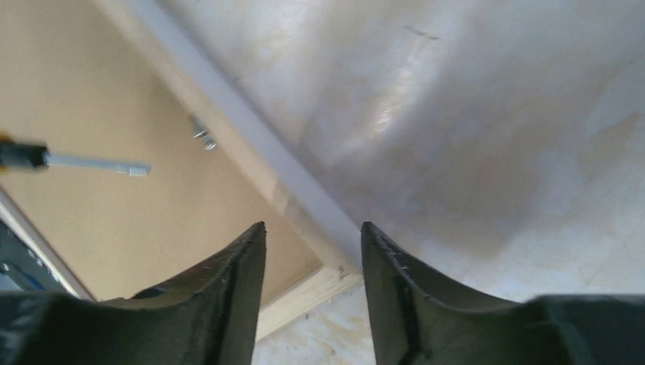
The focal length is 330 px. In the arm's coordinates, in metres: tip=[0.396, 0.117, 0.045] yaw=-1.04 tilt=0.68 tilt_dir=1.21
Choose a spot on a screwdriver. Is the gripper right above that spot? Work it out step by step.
Screwdriver: pixel (20, 155)
Spot straight below the gripper: (318, 226)
Offset right in the picture ≈ -0.114 m
Offset up in the picture ≈ 0.033 m
Picture right, in the arm's axes = (cos(yaw), sin(yaw)) = (cos(-1.04), sin(-1.04)) = (0.506, -0.862)
Picture up, in the arm's axes = (-sin(yaw), cos(yaw)) = (0.862, 0.506)
Move = offset right × picture right + offset up × picture up = -0.114 × (0.506, -0.862) + 0.033 × (0.862, 0.506) = (-0.029, 0.115) m
Goal = tip + move = (0.396, 0.117) + (-0.029, 0.115) = (0.367, 0.232) m
Distance to move = √((-0.029)² + 0.115²) = 0.119 m
Lined up (within 0.02 m)? 0.119 ≥ 0.02, so no
